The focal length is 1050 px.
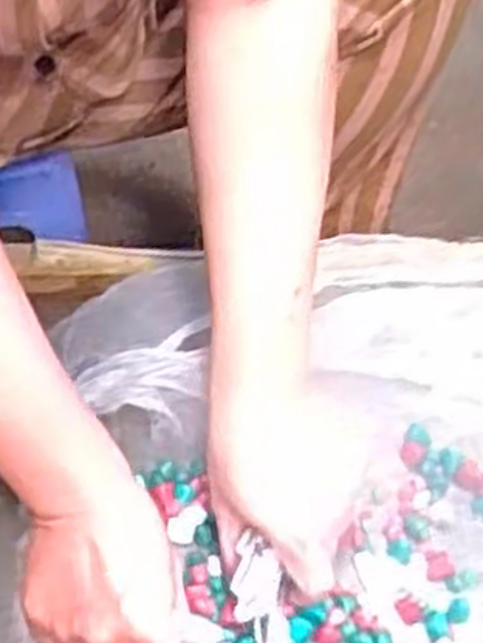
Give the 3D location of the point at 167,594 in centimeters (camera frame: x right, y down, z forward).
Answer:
(-3.7, 13.6, 53.1)

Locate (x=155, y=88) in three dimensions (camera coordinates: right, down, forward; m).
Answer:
(-0.059, -0.160, 0.714)

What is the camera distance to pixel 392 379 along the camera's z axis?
692 millimetres

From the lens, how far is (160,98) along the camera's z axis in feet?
2.373

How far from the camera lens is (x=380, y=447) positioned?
67.7cm

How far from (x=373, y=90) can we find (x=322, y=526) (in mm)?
300

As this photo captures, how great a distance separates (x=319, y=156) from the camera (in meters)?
0.554

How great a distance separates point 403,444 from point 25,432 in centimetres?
26.1

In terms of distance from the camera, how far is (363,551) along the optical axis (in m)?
0.629

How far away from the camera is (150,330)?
26.08 inches

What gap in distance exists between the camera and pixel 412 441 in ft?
2.204

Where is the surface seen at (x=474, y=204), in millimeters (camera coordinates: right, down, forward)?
(234, -119, 1075)

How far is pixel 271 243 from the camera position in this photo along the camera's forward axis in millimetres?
557

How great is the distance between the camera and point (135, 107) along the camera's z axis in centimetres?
73.0
